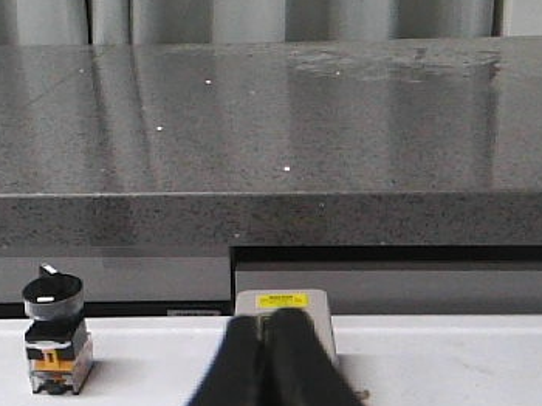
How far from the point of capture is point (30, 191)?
1.721 ft

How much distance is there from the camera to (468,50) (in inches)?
39.49

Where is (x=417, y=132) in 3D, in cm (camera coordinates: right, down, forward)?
(12.4, -6.0, 64.5)

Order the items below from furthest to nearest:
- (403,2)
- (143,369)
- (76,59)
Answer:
1. (403,2)
2. (76,59)
3. (143,369)

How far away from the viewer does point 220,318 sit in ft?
1.811

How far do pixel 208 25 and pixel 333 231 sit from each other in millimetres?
705

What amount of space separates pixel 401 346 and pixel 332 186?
115 mm

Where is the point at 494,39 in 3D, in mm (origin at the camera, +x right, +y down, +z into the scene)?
(317, -232, 1079)

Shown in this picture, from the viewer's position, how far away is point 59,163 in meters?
0.580

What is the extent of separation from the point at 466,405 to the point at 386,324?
0.097 m

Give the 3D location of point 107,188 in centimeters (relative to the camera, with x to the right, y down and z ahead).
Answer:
(-11.3, -1.0, 52.6)

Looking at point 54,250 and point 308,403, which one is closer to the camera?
point 308,403

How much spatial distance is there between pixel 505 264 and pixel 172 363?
0.779 ft

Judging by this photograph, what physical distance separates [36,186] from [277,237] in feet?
0.566

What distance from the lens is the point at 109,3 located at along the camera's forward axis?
108.4cm

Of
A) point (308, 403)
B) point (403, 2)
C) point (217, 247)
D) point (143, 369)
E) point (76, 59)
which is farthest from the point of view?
point (403, 2)

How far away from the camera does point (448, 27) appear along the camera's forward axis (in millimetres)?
1122

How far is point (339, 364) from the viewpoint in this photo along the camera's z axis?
494mm

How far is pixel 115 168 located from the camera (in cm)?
57.0

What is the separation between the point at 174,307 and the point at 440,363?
191 mm

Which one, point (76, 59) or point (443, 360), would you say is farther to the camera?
point (76, 59)

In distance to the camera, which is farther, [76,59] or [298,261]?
[76,59]

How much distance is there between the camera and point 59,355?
456mm
